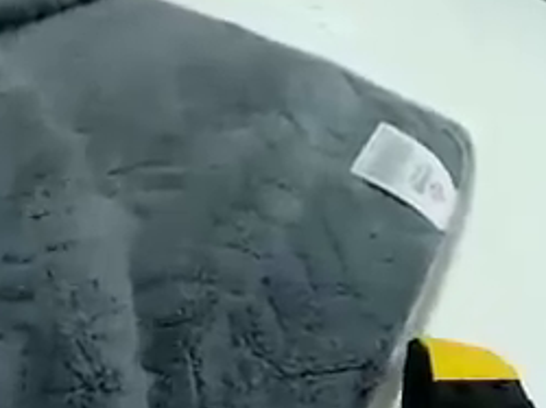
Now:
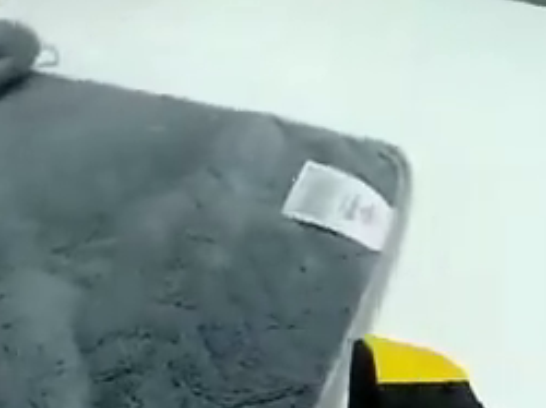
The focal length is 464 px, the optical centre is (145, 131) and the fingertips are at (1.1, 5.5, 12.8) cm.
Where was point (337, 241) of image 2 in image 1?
[405, 212]
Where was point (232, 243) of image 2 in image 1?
[303, 194]
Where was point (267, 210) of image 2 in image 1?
[338, 166]
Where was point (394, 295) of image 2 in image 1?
[454, 278]
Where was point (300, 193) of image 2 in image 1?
[371, 154]
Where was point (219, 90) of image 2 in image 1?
[286, 32]
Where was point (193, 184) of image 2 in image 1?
[265, 124]
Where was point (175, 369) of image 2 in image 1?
[236, 325]
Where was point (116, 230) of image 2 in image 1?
[183, 159]
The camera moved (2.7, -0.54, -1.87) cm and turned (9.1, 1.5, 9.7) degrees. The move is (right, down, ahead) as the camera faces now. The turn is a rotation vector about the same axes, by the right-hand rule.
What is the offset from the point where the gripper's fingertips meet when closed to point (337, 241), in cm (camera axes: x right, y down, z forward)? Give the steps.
Same point in image 1: (405, 212)
Lens distortion: too large to triangulate
Depth by eye: about 18.4 cm
Right of the camera: about 8.3 cm
Down from the camera: about 4.7 cm
Offset = (right, down, depth) - fingertips = (8.3, 4.7, 18.4) - (1.1, 5.5, 12.8) = (7.2, -0.8, 5.6) cm
Would closing now pinch that exact spot? no
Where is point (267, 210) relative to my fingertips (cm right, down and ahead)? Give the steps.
Same point in image 1: (338, 166)
Lens distortion: too large to triangulate
Depth by eye: about 20.9 cm
Right of the camera: about 5.7 cm
Down from the camera: about 3.7 cm
Offset = (right, down, depth) - fingertips = (5.7, 3.7, 20.9) - (1.1, 5.5, 12.8) = (4.6, -1.8, 8.1) cm
Would closing now pinch that exact spot? no
